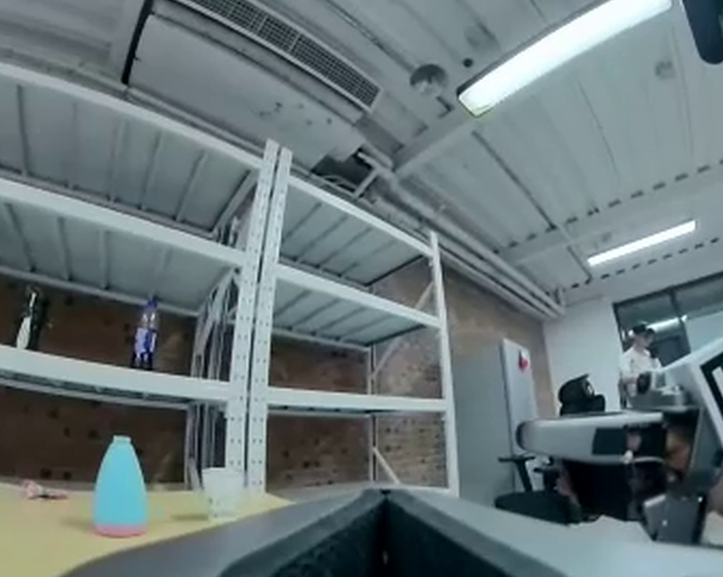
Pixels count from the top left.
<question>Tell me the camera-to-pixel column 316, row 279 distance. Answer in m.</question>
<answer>about 1.18 m</answer>
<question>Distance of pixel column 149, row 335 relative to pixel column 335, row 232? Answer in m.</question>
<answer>about 0.98 m</answer>
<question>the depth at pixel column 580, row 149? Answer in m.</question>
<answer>about 2.17 m</answer>
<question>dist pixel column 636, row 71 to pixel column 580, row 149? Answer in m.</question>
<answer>about 0.74 m</answer>
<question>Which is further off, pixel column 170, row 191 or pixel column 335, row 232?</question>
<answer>pixel column 335, row 232</answer>
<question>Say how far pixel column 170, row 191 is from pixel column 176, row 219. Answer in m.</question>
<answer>about 0.20 m</answer>
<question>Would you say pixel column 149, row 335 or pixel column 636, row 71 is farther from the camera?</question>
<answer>pixel column 636, row 71</answer>
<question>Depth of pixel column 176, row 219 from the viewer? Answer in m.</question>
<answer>about 1.48 m</answer>
